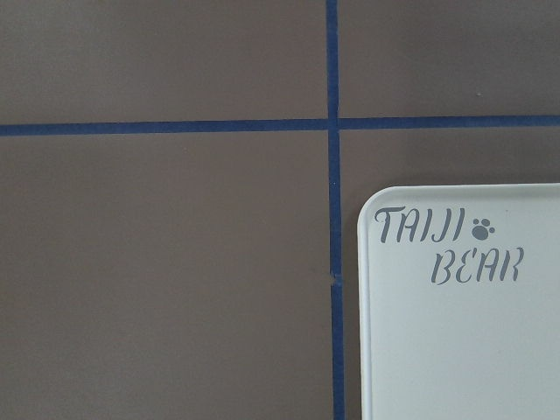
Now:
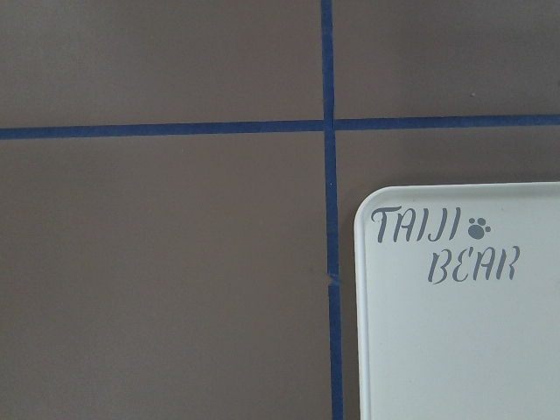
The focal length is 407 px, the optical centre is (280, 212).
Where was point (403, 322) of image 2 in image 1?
[406, 323]
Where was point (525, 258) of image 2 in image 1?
[528, 260]
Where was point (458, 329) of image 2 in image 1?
[461, 330]
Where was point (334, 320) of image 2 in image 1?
[337, 320]
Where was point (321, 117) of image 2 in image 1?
[325, 116]
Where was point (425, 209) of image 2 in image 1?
[429, 210]
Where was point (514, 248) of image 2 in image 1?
[518, 249]
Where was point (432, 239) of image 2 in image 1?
[436, 240]
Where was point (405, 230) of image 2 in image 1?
[409, 230]
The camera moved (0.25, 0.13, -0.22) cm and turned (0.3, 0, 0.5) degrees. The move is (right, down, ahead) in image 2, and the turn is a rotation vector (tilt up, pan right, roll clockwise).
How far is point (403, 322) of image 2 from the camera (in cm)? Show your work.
In image 1: (406, 323)
Lens distortion: small
Corrected for the turn = (406, 323) rotated by (-0.3, 0, -0.5) degrees = (407, 324)
Shift in x = 407 - 403 = 4 px, too small to triangulate
Depth by eye ≈ 35.6 cm
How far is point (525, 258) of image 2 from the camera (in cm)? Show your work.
In image 1: (528, 260)
Lens distortion: small
Corrected for the turn = (528, 260) rotated by (-0.3, 0, -0.5) degrees = (529, 260)
Shift in x = 529 - 525 = 4 px, too small to triangulate
Depth by eye ≈ 35.7 cm
